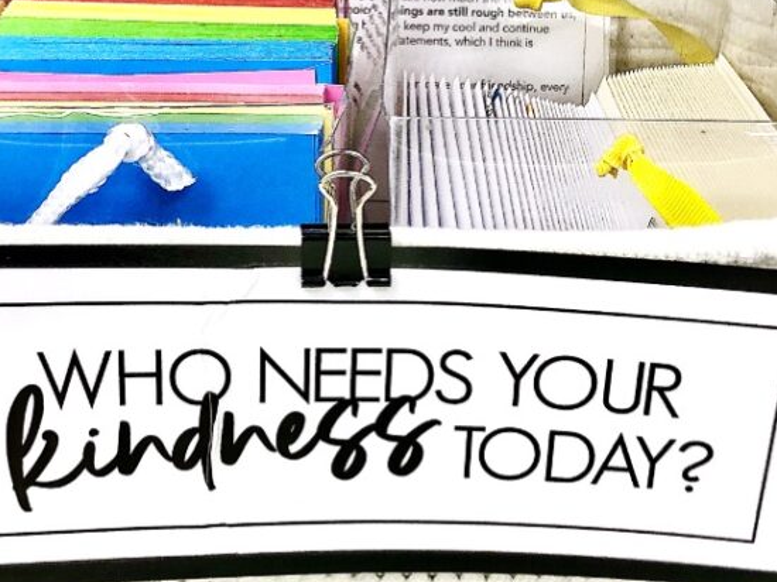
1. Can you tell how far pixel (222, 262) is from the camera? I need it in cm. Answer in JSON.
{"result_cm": 45.9}
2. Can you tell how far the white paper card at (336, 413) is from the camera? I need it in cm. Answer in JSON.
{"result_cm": 47.3}
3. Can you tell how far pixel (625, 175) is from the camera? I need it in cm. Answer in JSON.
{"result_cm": 53.5}
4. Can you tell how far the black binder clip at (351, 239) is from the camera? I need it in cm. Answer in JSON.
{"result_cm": 45.8}
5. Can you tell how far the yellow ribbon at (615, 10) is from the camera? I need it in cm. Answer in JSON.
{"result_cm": 66.5}
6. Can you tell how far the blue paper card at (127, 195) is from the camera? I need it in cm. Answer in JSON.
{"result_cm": 51.6}
